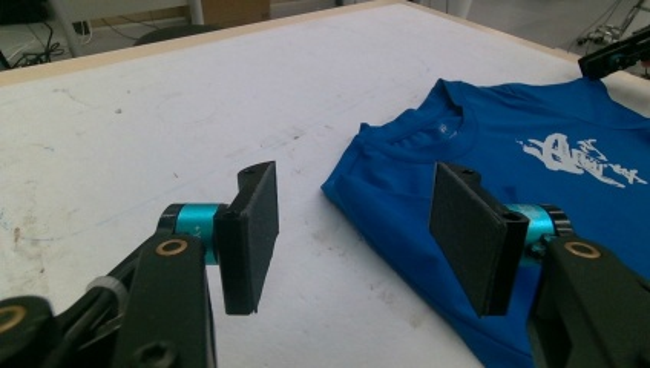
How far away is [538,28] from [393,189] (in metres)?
3.075

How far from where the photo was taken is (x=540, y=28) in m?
2.560

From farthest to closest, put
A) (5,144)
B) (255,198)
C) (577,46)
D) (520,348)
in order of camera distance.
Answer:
(577,46) > (5,144) > (520,348) > (255,198)

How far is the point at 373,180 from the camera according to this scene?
0.235 m

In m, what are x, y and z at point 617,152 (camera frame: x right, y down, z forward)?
(0.260, -0.028, 0.294)

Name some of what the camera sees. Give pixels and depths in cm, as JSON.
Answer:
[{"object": "blue T-shirt", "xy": [552, 154], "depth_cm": 28.3}]

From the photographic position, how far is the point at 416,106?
32.8 centimetres

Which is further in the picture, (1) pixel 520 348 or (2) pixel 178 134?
(2) pixel 178 134

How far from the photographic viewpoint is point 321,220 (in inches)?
8.26

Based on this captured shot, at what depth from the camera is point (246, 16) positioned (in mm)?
2155

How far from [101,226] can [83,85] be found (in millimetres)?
184

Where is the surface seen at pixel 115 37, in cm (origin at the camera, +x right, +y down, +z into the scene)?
(-120.2, -84.1, 189.2)

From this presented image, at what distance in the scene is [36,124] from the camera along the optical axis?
0.834 ft

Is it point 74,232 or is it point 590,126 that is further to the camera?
point 590,126

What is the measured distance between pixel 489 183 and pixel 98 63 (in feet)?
1.258

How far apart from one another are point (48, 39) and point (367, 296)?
6.587 ft

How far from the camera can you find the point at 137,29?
78.50 inches

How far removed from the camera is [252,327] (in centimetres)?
15.7
